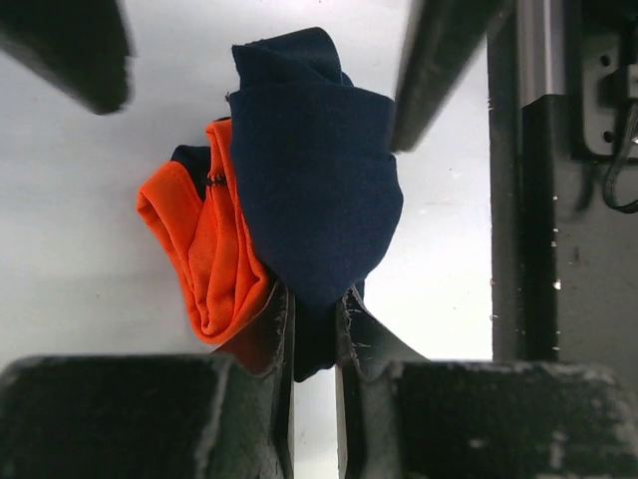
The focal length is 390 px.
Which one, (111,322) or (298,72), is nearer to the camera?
(298,72)

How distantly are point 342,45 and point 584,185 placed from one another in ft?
0.48

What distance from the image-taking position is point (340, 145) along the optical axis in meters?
0.12

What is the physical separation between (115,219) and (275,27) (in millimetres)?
110

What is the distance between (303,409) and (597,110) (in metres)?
0.21

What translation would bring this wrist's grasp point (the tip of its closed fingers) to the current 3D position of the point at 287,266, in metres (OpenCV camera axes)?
(-0.008, -0.009, -0.029)

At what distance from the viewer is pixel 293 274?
119mm

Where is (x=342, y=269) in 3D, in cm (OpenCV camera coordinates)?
(0.7, 1.0, 11.7)

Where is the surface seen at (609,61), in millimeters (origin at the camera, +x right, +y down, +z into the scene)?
(153, -92, 203)

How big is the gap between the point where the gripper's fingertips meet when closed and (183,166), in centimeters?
7.0

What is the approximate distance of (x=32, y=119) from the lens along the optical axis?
15.1cm

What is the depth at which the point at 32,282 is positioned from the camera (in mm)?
147

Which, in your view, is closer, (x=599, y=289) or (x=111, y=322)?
(x=111, y=322)

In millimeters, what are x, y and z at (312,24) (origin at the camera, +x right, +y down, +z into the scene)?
(-4, -99, 180)

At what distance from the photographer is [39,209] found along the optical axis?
150 millimetres

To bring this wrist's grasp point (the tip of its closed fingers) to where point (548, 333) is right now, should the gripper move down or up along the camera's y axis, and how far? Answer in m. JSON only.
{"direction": "down", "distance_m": 0.032}

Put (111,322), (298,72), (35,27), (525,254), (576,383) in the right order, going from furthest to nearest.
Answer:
(525,254), (111,322), (298,72), (35,27), (576,383)

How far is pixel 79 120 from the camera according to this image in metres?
0.15

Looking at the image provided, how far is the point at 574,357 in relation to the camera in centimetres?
19.3

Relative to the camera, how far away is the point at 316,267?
0.12 m

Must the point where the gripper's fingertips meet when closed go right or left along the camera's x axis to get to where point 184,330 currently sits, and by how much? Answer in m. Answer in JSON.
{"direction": "left", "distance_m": 0.053}

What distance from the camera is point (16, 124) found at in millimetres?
150

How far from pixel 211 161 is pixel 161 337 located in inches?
2.89

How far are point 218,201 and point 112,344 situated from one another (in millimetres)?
71

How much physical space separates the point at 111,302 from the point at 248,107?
0.10 meters

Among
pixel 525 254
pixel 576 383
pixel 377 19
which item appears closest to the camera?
pixel 576 383

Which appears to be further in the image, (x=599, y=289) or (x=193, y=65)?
(x=599, y=289)
